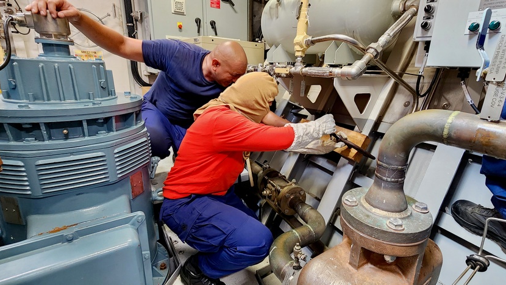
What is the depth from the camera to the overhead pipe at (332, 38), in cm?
123.4
